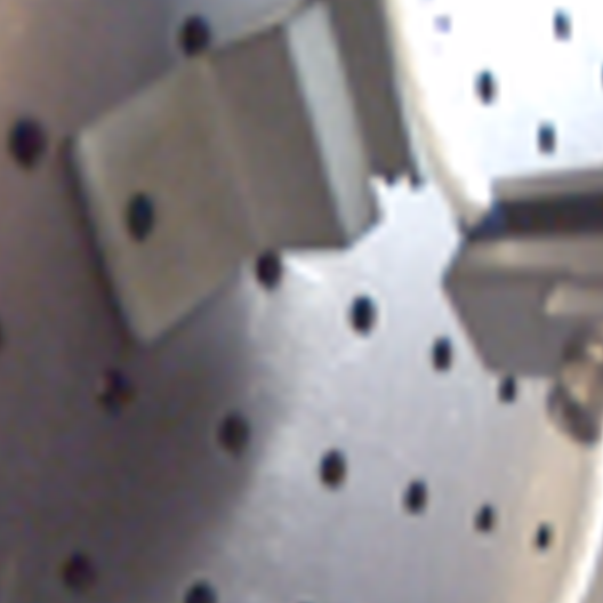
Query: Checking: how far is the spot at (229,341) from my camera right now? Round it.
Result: 0.16 metres
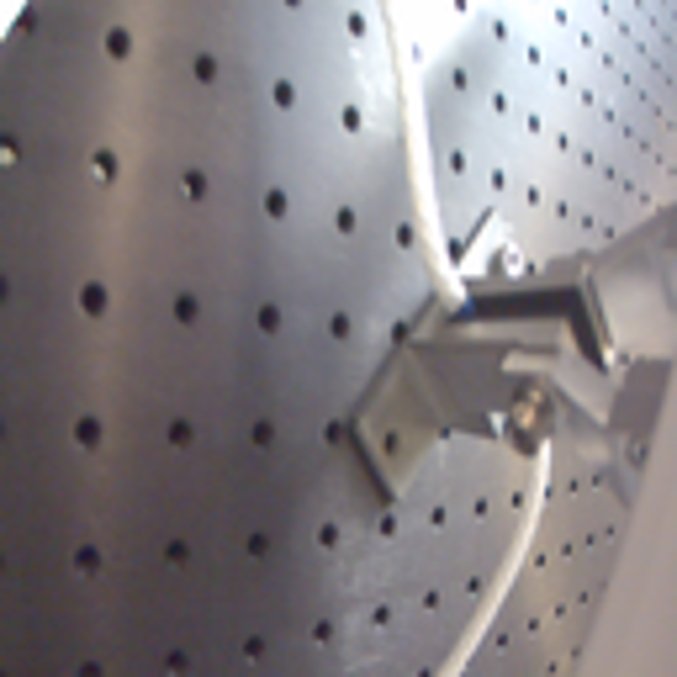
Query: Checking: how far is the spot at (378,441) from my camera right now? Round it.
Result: 0.18 metres
